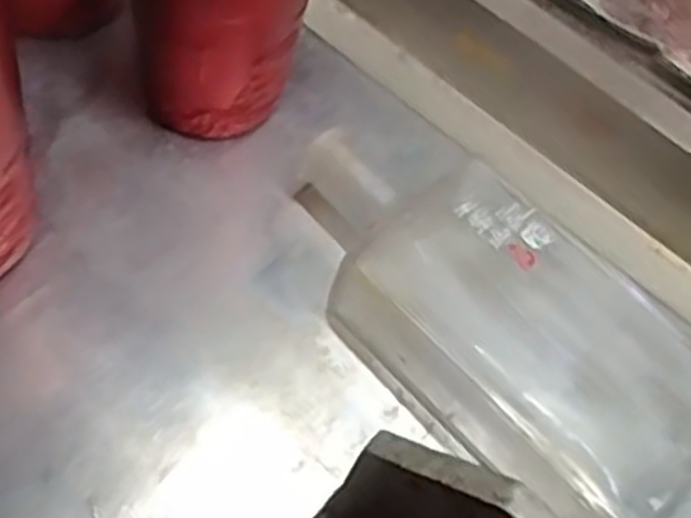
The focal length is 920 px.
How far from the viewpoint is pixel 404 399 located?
41.4cm

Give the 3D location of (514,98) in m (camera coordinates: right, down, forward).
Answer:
(0.097, -0.093, 0.531)

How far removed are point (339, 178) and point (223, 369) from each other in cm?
9.8

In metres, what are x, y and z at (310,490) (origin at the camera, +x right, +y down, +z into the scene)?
(-0.015, 0.094, 0.386)

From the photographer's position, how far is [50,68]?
0.455 m

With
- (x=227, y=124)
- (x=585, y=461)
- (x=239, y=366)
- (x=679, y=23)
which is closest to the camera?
(x=585, y=461)

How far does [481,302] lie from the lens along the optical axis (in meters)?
0.385

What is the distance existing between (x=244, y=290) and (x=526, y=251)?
127 millimetres

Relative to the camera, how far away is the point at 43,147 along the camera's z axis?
17.39 inches

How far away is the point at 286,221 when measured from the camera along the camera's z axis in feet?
1.453

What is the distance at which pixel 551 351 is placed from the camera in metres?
0.379

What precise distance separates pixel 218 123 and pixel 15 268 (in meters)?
0.117

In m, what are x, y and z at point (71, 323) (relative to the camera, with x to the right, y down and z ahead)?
(-0.119, 0.028, 0.397)

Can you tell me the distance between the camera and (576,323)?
0.386m

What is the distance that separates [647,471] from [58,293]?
25.2 centimetres

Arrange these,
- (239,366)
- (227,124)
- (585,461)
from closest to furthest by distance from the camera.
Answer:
1. (585,461)
2. (239,366)
3. (227,124)

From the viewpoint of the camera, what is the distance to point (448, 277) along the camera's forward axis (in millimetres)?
388

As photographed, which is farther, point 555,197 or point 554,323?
point 555,197

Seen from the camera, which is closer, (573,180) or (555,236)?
(555,236)

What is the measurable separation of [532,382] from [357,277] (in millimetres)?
81

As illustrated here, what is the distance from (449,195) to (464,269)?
0.036 meters

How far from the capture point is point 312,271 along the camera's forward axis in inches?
17.12

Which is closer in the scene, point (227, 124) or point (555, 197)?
point (227, 124)
